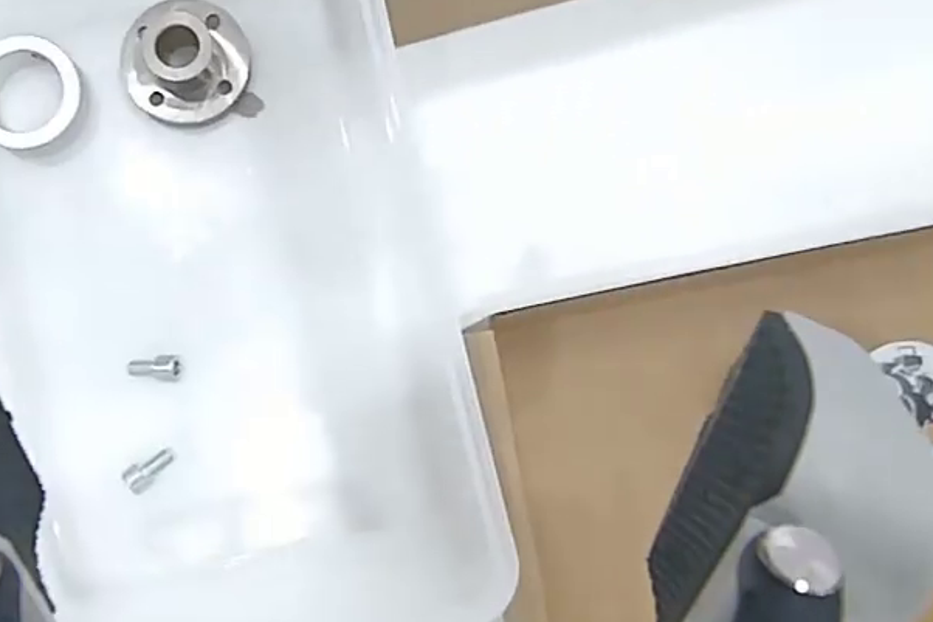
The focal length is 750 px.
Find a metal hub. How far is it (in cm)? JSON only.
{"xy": [186, 65], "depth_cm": 32.6}
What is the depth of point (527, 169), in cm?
33.8
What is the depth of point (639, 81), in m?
0.34
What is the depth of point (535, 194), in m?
0.34
